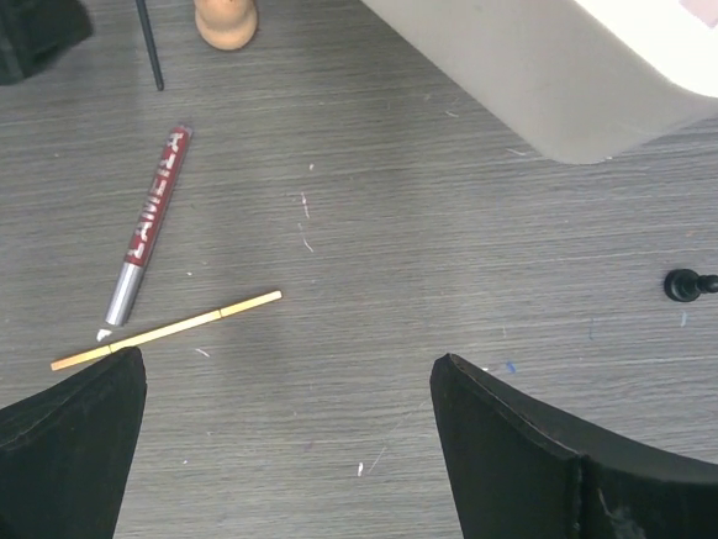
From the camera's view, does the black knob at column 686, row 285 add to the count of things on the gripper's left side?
no
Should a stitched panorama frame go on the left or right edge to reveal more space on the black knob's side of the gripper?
right
